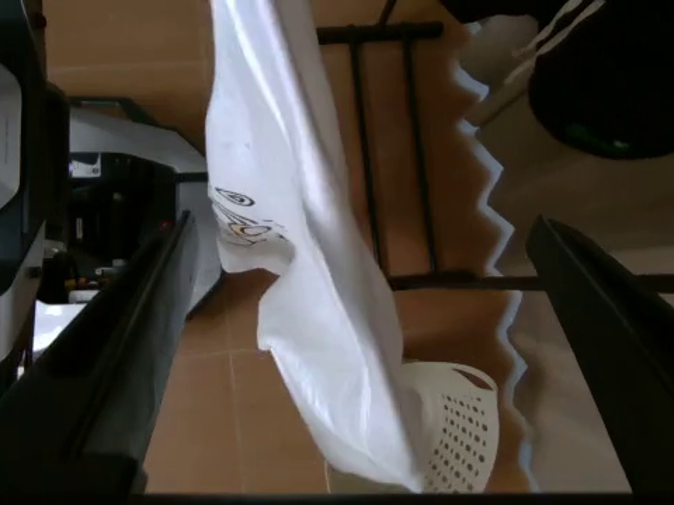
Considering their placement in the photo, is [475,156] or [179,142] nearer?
[179,142]

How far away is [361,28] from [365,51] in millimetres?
65

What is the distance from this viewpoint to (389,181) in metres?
1.352

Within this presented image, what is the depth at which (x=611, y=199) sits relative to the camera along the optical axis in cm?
89.1

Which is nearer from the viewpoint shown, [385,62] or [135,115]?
[135,115]

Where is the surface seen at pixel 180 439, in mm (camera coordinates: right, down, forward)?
(-430, 515, 1227)

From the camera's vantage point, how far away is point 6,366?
33.2 cm

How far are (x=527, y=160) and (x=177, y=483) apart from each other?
1.284 m

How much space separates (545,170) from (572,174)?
0.374ft

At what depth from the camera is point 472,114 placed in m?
1.362

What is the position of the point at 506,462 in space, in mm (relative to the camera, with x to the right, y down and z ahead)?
(504, 625, 1337)

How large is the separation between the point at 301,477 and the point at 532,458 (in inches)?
26.42

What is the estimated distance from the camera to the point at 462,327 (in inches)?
53.08

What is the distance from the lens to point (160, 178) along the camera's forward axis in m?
0.998

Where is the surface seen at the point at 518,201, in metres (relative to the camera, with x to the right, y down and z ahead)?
(0.514, -0.146, 1.279)

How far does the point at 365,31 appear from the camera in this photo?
1357 mm

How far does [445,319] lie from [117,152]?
97.4 cm

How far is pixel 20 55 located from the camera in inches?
14.09

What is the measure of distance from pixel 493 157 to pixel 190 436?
1.196m

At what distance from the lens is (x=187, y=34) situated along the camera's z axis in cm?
125.0

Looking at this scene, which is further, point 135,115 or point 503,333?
point 503,333
